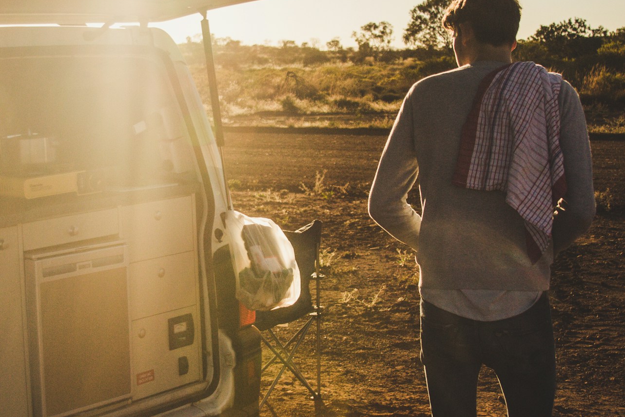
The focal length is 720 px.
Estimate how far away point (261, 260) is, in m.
2.869
